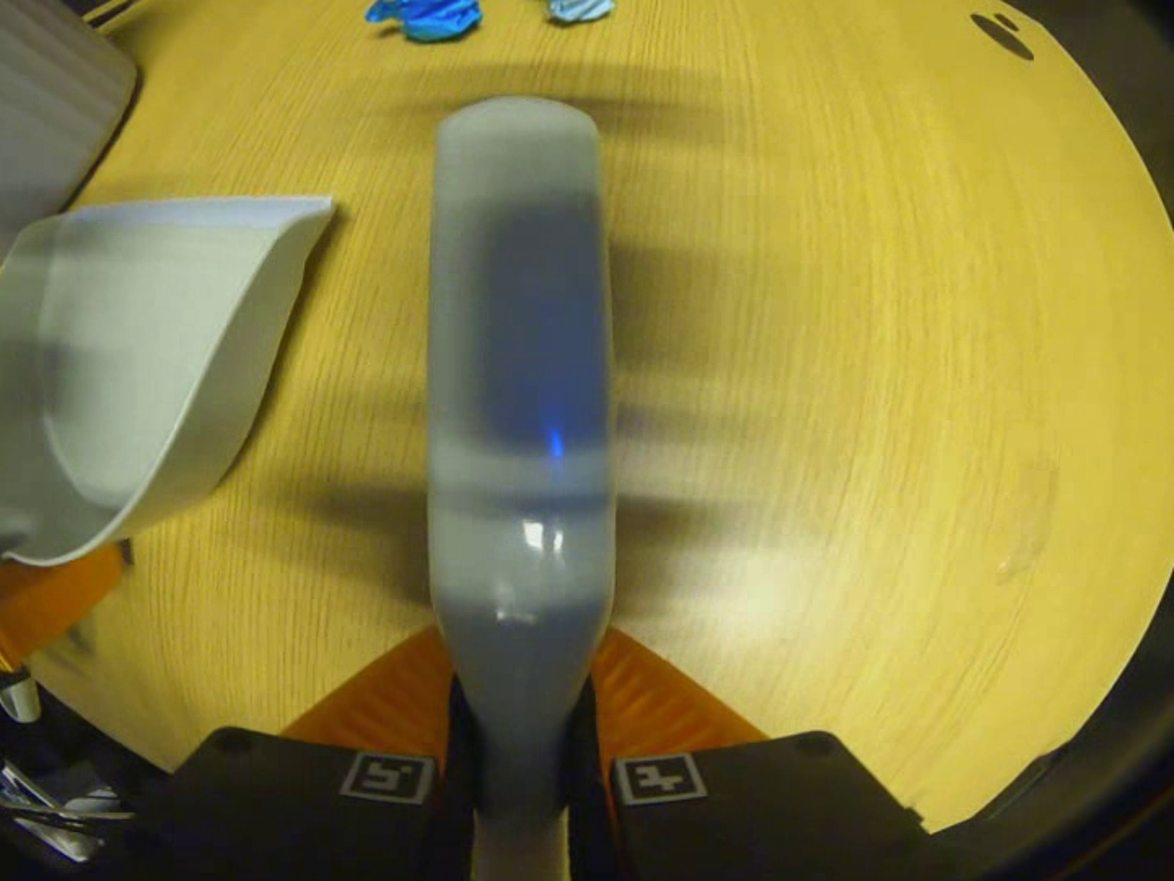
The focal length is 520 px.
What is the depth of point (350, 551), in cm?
16.7
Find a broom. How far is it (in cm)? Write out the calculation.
Position in the image: (518, 359)
Opposite edges: (429, 532), (614, 532)
Span in the image = 614 - 429 = 185 px
Physical span ≈ 3.5 cm
Depth = focal length * physical span / span in the image = 520 * 3.5 / 185 = 9.8 cm
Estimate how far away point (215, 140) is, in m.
0.192
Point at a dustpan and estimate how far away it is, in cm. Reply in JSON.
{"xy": [122, 375], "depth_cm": 18.5}
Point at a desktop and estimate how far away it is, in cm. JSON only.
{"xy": [904, 342], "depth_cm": 14.7}
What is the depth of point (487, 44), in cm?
17.9
